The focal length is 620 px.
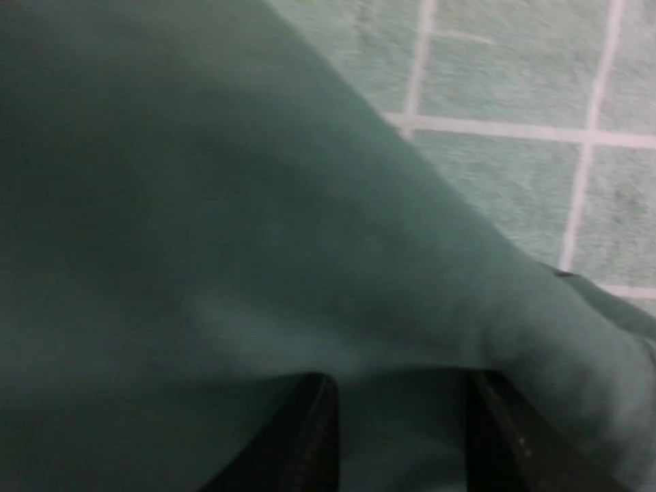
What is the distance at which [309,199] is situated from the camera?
12.0 cm

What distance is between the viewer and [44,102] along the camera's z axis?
12.3 centimetres

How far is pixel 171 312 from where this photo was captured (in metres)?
0.122

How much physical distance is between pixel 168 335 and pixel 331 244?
1.41 inches

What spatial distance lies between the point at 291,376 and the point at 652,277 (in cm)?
9.7

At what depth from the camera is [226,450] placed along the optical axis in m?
0.129

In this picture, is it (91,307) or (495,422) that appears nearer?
(495,422)

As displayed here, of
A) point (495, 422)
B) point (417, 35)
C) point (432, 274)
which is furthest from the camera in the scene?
point (417, 35)

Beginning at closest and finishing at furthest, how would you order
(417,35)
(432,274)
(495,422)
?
1. (495,422)
2. (432,274)
3. (417,35)

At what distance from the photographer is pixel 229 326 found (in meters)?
0.121

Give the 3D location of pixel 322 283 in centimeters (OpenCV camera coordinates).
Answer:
(-0.1, 0.7, 11.9)

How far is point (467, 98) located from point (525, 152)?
20mm

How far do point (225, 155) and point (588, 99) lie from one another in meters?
0.091

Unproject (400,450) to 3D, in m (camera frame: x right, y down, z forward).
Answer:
(0.015, 0.042, 0.125)

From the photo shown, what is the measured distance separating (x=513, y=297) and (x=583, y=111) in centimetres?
6.2

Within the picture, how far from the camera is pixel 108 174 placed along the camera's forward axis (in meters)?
0.123

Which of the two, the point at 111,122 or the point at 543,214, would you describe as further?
the point at 543,214

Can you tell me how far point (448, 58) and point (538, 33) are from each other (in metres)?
0.023

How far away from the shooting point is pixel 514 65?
149 mm

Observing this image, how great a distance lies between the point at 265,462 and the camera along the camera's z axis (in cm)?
8.3

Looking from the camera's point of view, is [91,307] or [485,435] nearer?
[485,435]

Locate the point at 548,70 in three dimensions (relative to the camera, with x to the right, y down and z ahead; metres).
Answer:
(0.054, -0.043, 0.150)

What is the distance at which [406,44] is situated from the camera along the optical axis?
149 mm
